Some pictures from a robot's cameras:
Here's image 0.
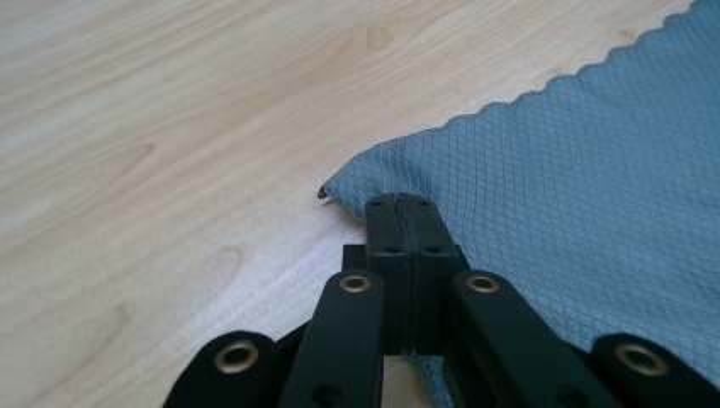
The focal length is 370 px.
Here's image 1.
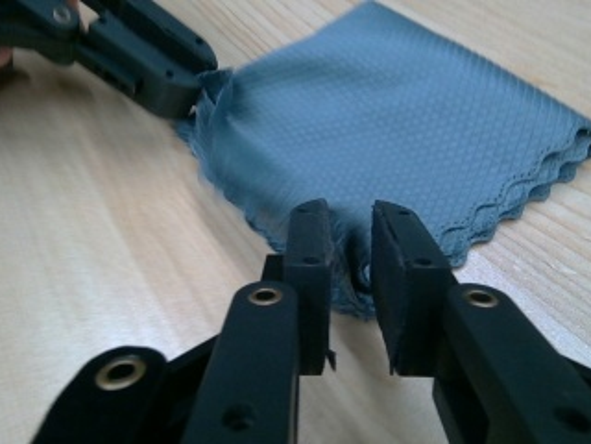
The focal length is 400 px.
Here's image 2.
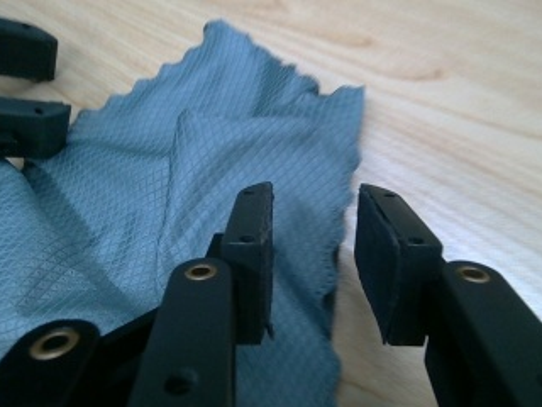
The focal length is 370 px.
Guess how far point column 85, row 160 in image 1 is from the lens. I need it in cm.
18 cm.

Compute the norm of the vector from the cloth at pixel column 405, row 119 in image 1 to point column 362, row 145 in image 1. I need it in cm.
2 cm.

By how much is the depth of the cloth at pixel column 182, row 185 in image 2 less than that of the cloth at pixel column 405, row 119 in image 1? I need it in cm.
4 cm.

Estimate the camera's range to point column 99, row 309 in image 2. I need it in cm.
10 cm.

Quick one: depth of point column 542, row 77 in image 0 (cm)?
14 cm.

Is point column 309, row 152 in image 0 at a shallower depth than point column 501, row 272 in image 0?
Nope.

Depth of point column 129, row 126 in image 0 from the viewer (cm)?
16 cm.

